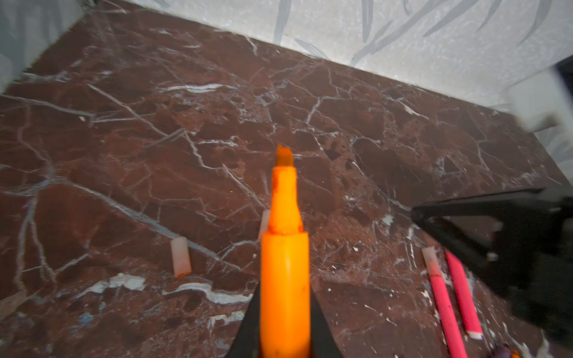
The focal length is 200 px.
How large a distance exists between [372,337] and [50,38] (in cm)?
61.5

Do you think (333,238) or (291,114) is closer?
(333,238)

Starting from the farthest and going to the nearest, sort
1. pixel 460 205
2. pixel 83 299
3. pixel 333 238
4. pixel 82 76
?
pixel 82 76
pixel 333 238
pixel 83 299
pixel 460 205

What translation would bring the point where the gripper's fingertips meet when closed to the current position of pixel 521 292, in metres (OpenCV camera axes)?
(0.143, 0.014, 0.027)

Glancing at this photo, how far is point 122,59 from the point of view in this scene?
33.3 centimetres

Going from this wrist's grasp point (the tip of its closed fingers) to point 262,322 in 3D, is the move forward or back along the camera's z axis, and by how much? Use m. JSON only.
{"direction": "back", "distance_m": 0.034}

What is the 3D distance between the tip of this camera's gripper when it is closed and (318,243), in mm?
181

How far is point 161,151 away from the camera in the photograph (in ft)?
0.90

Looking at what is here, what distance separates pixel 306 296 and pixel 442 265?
0.34 metres

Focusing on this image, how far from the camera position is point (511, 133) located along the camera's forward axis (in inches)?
21.42

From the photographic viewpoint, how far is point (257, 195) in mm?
278

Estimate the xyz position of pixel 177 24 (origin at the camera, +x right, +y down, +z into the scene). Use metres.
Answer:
(-0.221, -0.296, 0.412)

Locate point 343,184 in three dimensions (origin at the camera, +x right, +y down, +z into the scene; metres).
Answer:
(0.094, 0.010, 0.323)

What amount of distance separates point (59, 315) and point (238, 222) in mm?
172

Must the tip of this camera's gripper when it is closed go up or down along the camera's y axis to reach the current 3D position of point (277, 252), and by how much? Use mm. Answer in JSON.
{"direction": "up", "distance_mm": 31}

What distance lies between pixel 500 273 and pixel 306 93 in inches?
14.39

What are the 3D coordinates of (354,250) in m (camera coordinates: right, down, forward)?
(0.094, 0.092, 0.275)

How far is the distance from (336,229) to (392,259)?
8.9 centimetres

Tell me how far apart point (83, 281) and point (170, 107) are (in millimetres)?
229

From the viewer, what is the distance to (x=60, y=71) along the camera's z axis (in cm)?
29.4

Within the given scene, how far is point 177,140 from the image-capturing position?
287 millimetres

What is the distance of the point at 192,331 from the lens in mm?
195

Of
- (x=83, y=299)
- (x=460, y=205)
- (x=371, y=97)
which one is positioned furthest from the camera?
(x=371, y=97)

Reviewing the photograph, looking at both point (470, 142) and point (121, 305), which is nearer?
point (121, 305)

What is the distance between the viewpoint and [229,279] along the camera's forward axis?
0.730 feet

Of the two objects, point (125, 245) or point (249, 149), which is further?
point (249, 149)

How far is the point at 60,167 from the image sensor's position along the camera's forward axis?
0.23 metres
